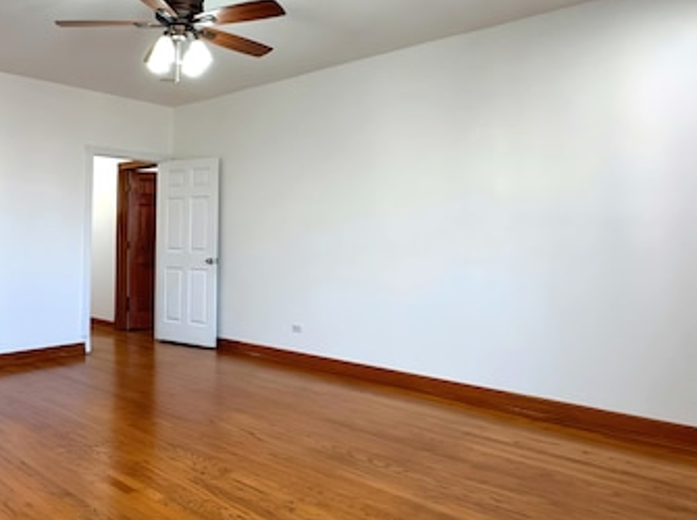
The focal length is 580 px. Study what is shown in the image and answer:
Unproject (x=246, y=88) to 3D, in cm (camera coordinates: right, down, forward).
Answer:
(-113, -188, 613)

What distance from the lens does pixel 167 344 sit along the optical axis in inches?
267

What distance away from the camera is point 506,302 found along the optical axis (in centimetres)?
452

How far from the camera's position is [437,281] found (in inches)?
192

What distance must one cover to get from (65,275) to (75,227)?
517mm

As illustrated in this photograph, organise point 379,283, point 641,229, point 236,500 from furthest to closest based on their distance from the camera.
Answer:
point 379,283 → point 641,229 → point 236,500

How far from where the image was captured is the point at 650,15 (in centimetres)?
385

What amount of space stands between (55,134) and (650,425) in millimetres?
5741

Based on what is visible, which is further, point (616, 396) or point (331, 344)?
point (331, 344)

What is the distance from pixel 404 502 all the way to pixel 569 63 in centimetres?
310

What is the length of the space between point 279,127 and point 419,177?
5.81 feet

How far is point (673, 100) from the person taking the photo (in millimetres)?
3823

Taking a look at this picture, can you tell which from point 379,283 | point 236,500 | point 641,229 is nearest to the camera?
point 236,500

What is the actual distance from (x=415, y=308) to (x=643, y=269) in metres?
1.74

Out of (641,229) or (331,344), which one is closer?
(641,229)

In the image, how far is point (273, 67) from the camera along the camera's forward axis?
5.37 meters

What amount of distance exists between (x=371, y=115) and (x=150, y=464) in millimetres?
3397

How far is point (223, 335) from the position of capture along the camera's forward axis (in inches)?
258

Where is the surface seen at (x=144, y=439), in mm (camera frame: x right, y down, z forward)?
(-1273, 1095, 3620)

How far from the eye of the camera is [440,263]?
4.86 metres

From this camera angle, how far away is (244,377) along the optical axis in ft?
17.5

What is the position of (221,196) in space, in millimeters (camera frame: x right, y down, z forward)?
(-1464, -738, 6495)

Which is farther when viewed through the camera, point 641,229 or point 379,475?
point 641,229
